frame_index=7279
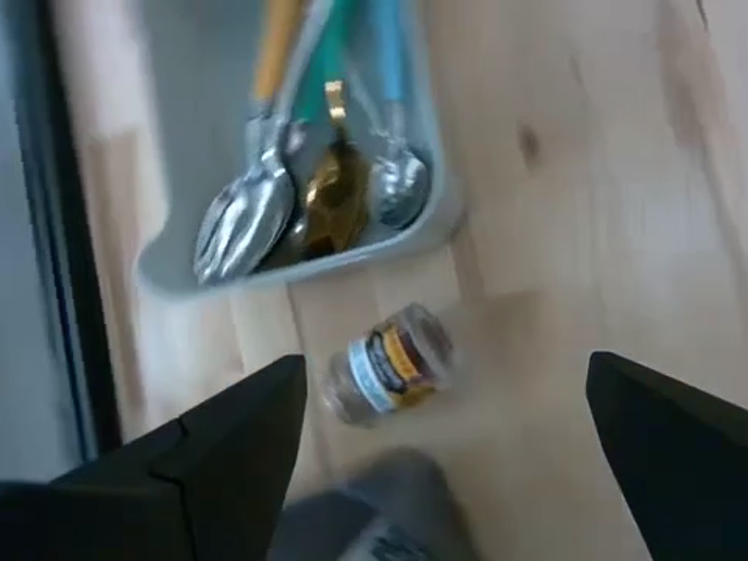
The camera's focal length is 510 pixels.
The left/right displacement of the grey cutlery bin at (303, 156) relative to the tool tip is 6 centimetres left.
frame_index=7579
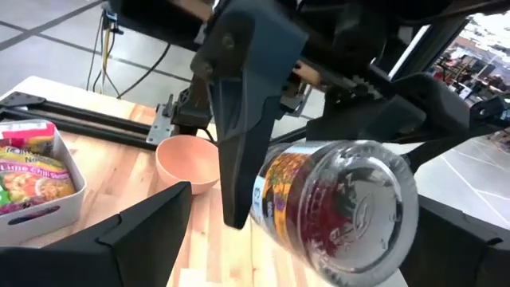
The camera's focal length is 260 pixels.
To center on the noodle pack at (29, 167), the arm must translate left.
